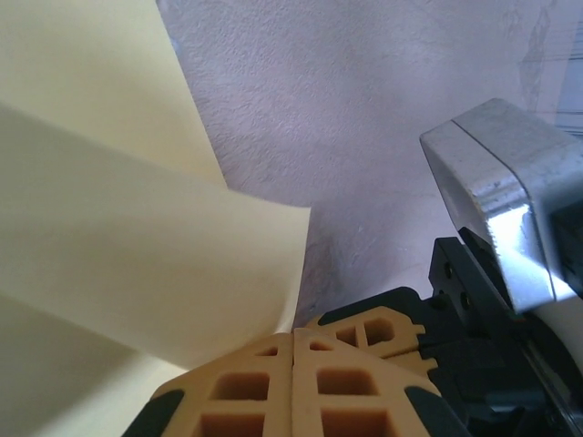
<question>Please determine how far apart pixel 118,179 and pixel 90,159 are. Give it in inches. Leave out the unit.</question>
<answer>0.3</answer>
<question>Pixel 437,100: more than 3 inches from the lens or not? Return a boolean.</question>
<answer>True</answer>
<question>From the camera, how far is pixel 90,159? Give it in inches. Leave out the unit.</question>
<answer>2.9</answer>
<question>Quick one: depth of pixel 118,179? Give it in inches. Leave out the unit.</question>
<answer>3.1</answer>
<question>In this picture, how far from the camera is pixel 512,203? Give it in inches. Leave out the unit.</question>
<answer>2.9</answer>
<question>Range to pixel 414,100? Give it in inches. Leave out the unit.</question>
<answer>6.8</answer>
